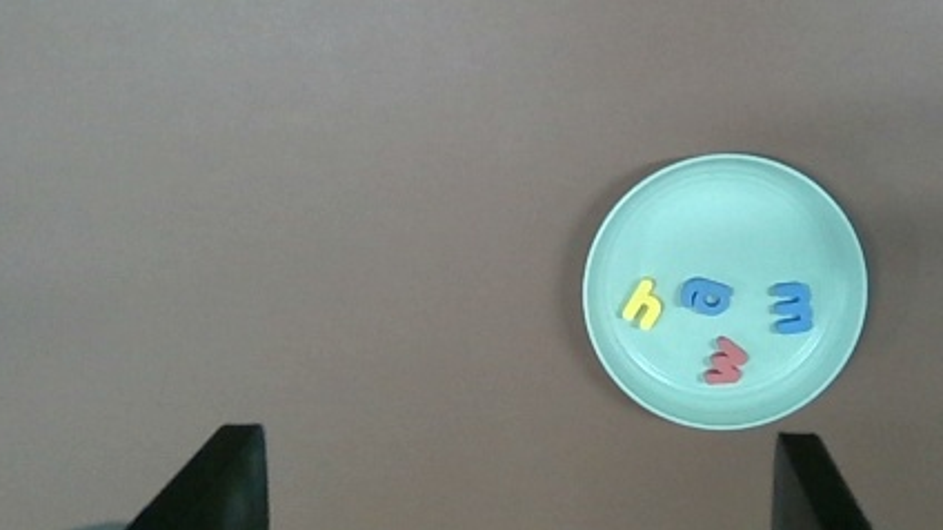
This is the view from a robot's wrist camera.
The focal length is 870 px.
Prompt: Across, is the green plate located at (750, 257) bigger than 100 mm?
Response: Yes

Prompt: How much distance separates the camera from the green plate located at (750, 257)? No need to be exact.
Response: Roughly 62 cm.

